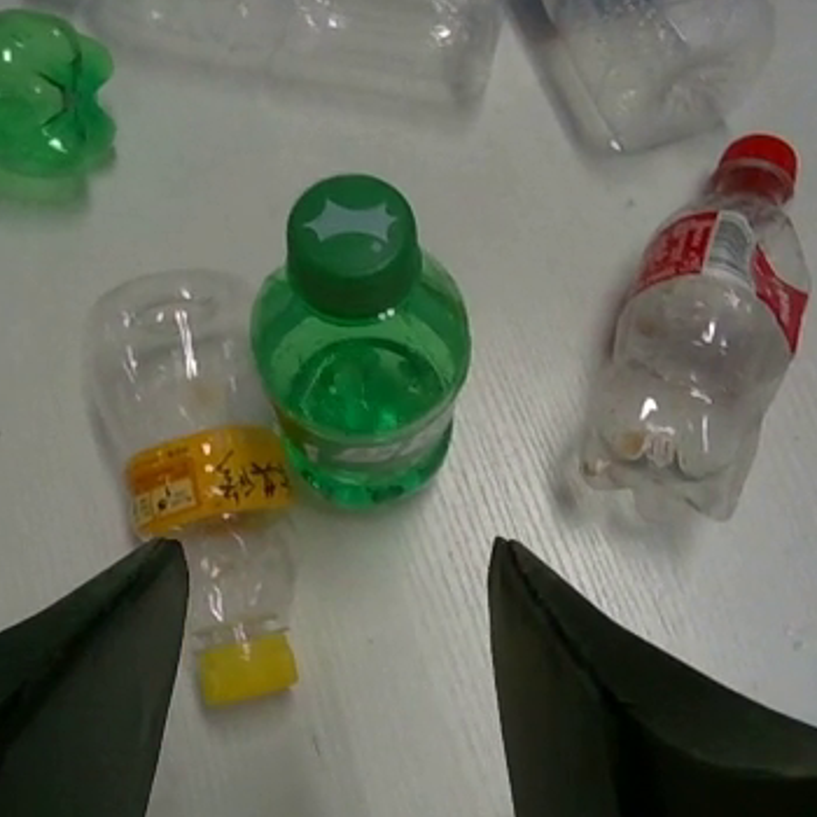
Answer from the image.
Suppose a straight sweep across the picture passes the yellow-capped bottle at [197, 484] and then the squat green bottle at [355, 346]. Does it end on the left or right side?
Right
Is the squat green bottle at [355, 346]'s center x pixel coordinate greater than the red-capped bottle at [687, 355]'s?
No
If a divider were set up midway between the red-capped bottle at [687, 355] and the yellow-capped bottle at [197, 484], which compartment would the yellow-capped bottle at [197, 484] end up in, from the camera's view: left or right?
Left
